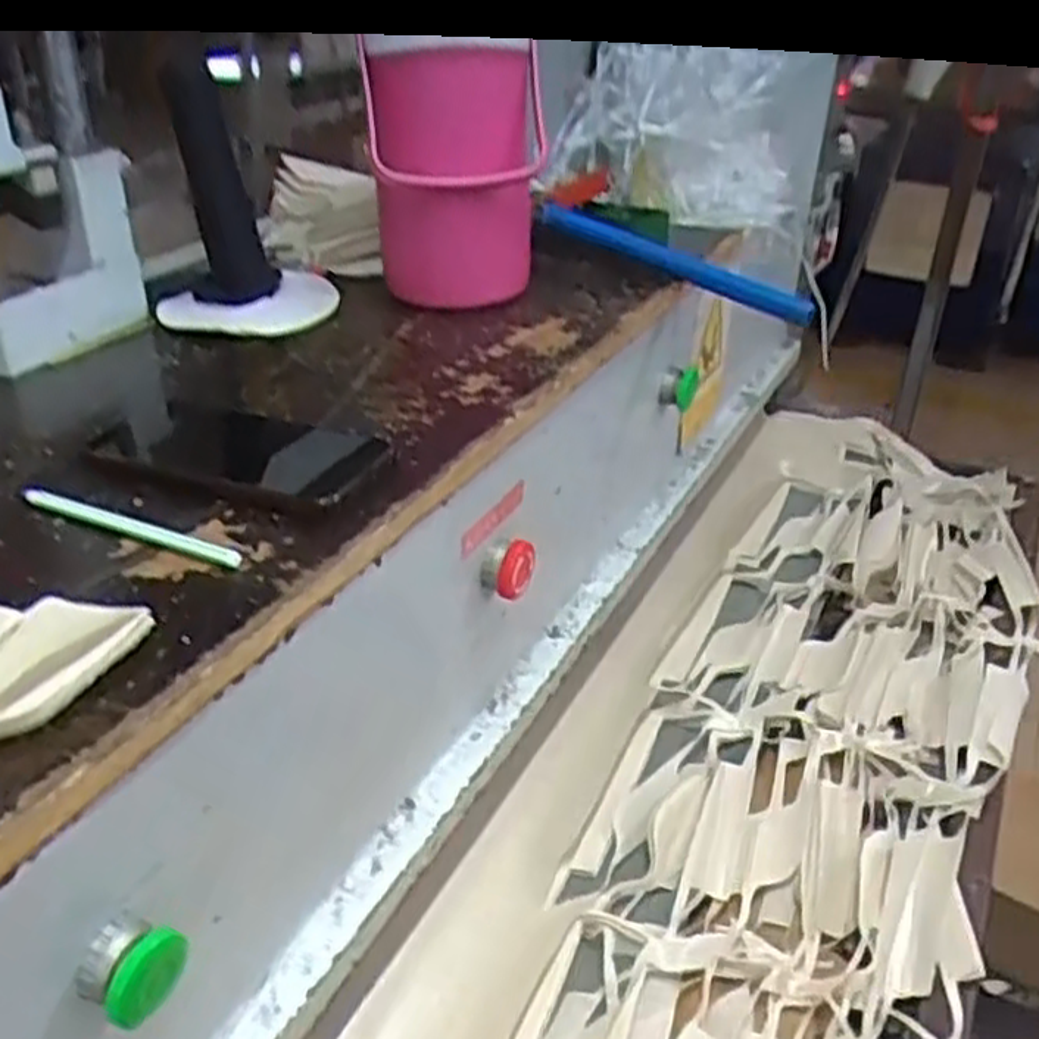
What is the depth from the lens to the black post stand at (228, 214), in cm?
81.1
